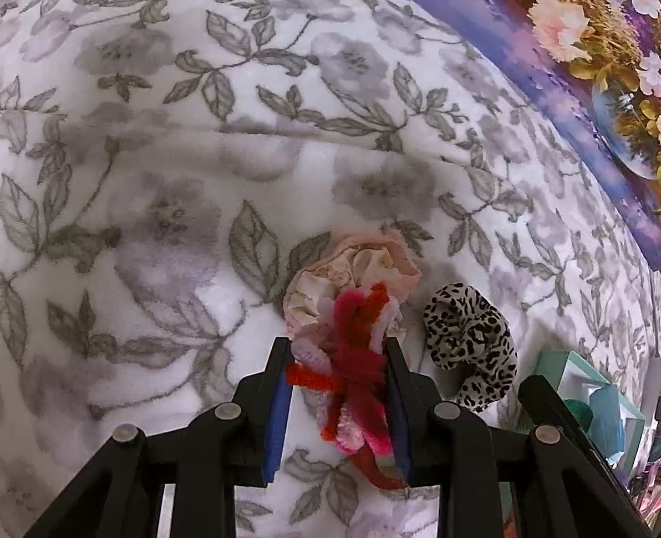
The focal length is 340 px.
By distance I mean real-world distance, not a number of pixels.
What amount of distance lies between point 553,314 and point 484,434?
9.71 inches

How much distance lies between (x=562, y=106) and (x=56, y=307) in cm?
48.5

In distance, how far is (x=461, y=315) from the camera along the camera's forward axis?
184mm

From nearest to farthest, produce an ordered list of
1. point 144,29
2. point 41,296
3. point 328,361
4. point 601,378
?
point 328,361 < point 41,296 < point 144,29 < point 601,378

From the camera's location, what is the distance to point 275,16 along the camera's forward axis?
20.8cm

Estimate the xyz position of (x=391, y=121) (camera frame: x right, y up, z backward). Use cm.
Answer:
(4.3, 10.4, -22.3)

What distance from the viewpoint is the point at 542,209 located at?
249mm

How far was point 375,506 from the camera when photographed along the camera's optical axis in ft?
0.56

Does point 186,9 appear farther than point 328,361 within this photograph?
Yes

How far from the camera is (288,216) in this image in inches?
7.24

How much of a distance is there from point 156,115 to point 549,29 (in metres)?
0.37

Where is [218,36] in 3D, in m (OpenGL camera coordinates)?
(-0.079, 0.162, -0.188)

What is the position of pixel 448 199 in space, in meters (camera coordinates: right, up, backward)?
(0.083, 0.049, -0.227)

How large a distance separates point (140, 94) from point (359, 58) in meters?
0.16

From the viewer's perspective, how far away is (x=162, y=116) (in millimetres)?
167

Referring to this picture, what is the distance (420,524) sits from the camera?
0.18 meters

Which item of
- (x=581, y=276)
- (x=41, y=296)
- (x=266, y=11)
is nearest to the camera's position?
(x=41, y=296)

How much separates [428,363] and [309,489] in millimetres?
103

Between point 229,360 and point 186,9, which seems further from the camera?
point 186,9

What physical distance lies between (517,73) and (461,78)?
98mm

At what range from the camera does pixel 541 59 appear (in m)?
0.26

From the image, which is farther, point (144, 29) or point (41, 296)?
point (144, 29)

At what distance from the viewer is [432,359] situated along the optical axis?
7.62 inches
